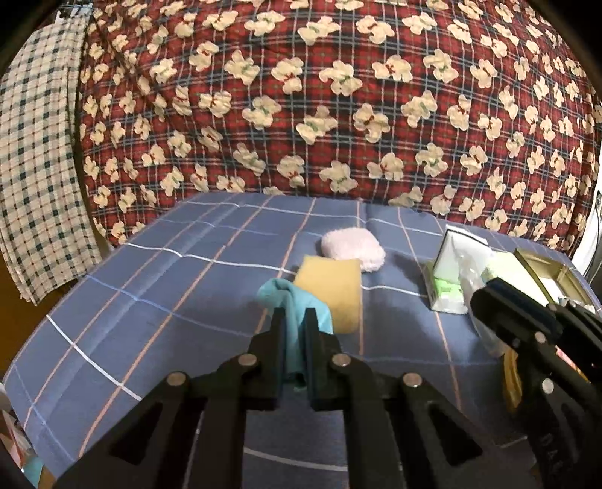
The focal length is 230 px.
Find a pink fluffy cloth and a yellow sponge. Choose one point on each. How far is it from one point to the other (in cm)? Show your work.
Pink fluffy cloth: pixel (348, 243), depth ≈ 26.2 cm
Yellow sponge: pixel (335, 281), depth ≈ 19.4 cm
Offset across the image ≈ 4.5 cm
Depth offset = 26.2 − 19.4 = 6.8 cm
Total distance = √(offset across the image² + depth offset²) = √(4.5² + 6.8²) = 8.2 cm
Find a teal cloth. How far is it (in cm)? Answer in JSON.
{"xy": [278, 292], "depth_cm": 12.8}
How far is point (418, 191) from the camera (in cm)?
42.2
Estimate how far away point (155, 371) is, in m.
0.144
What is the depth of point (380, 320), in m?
0.203
